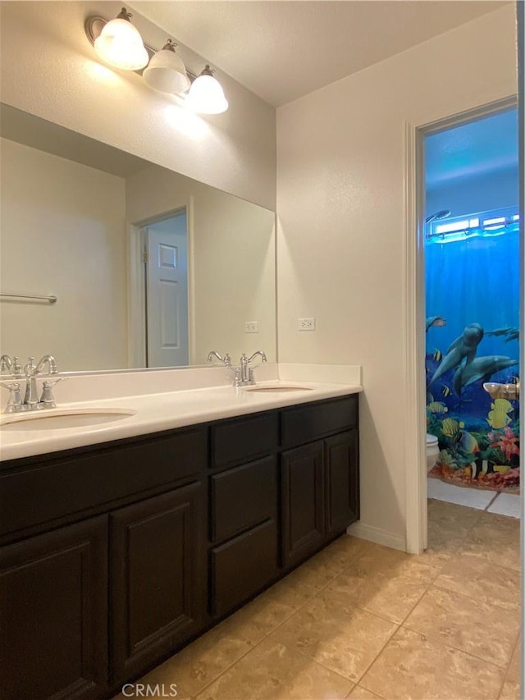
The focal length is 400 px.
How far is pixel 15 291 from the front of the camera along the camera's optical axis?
4.72ft

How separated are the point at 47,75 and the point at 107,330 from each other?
3.08 feet

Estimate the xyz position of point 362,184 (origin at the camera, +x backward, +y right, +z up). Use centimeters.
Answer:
(-210, 52, 86)

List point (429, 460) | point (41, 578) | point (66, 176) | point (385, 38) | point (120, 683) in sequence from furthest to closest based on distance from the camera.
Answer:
1. point (429, 460)
2. point (385, 38)
3. point (66, 176)
4. point (120, 683)
5. point (41, 578)

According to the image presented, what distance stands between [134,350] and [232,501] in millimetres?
791

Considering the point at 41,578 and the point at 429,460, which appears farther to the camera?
the point at 429,460

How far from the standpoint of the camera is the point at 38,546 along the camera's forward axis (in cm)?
92

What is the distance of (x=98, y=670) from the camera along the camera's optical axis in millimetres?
1028

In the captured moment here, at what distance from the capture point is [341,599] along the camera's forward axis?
1596mm

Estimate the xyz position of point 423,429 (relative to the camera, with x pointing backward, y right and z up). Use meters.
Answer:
(-2.00, 0.80, -0.39)

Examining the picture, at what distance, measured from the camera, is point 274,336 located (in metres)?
2.46

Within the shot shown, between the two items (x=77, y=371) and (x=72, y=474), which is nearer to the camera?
(x=72, y=474)

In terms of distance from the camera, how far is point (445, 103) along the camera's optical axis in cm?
185

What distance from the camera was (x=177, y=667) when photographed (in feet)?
4.14

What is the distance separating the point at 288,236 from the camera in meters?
2.40

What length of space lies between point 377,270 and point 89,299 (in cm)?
137

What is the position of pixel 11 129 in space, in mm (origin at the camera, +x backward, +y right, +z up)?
(-1403, -873, 766)

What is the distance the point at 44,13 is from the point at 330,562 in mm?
2474

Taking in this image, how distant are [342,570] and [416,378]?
942 mm

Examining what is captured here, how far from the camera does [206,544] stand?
132cm

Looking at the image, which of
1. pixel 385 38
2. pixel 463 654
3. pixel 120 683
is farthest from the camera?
pixel 385 38

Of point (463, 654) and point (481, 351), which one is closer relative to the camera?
point (463, 654)

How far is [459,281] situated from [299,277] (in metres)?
1.61
